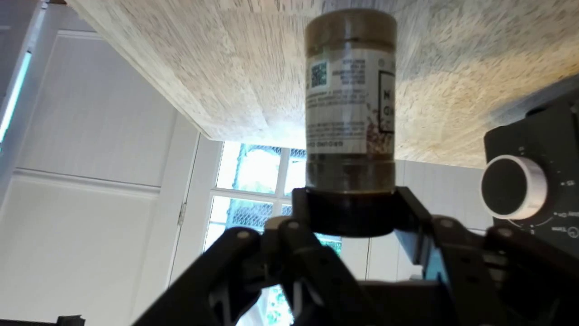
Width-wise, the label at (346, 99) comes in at 4.1 cm.
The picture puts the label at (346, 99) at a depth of 14.6 cm.
